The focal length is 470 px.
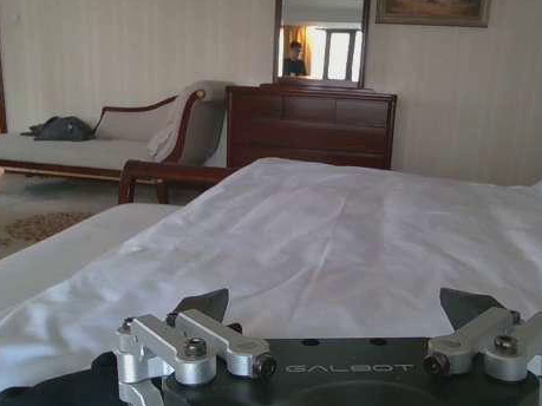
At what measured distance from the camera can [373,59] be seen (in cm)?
333.4

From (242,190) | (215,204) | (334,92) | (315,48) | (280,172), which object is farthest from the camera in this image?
(315,48)

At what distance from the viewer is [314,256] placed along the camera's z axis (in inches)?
31.96

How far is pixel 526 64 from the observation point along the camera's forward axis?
3.103 m

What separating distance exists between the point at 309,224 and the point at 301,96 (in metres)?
2.233

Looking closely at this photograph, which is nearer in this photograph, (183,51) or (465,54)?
(465,54)

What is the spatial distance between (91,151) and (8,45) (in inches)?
57.29

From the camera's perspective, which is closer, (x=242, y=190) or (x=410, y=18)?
(x=242, y=190)

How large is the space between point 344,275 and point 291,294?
4.53 inches

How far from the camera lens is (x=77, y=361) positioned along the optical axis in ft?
1.729

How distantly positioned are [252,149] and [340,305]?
8.716ft

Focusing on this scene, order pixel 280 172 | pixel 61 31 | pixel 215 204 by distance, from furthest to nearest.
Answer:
pixel 61 31
pixel 280 172
pixel 215 204

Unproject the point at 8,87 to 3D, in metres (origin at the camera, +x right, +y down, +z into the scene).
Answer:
(-2.171, -0.961, 4.010)

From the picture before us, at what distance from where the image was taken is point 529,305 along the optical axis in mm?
658

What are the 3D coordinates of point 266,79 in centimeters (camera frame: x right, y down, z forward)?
(-3.2, -94.4, 354.5)

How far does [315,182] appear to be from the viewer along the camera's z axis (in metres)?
1.391

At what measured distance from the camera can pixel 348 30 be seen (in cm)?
329.8

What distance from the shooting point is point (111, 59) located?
12.369 ft

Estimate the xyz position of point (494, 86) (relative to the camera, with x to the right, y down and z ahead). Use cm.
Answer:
(160.0, -83.5, 318.5)

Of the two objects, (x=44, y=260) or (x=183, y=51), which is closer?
(x=44, y=260)

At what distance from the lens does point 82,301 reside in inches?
25.33

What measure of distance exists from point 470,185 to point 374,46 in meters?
2.136

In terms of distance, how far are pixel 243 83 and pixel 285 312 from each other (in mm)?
3169
